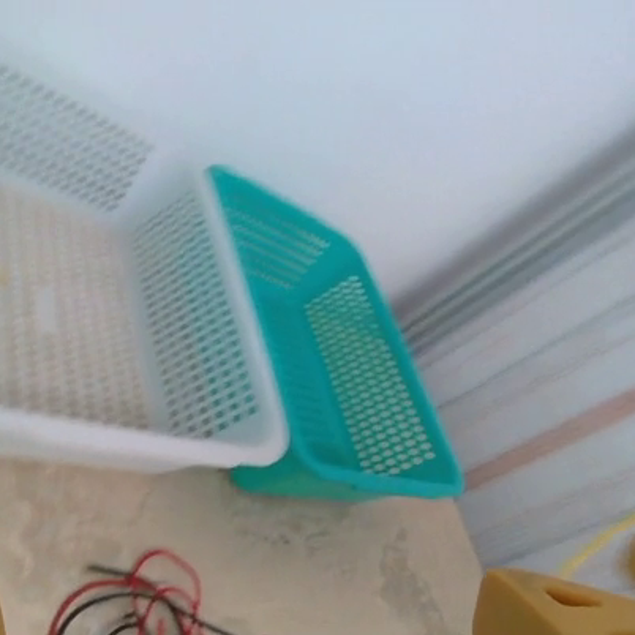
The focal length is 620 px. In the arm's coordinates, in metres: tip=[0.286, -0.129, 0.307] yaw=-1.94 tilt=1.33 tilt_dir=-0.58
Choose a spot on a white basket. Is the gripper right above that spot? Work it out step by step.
White basket: at (116, 354)
Going straight down, the gripper lands: below the image
Error right in the image ≈ 0.095 m
Error up in the image ≈ 0.344 m
Image right, in the arm's axes = (cos(yaw), sin(yaw)) = (cos(-1.94), sin(-1.94)) = (-0.361, -0.933)
Image up, in the arm's axes = (-sin(yaw), cos(yaw)) = (0.933, -0.361)
Move = error right × image right + error up × image up = 0.095 × (-0.361, -0.933) + 0.344 × (0.933, -0.361) = (0.287, -0.213) m
Target = tip + move = (0.286, -0.129) + (0.287, -0.213) = (0.573, -0.342) m
Length of the move = √(0.287² + (-0.213)²) = 0.357 m
Lined up (within 0.02 m)? 0.357 ≥ 0.02, so no
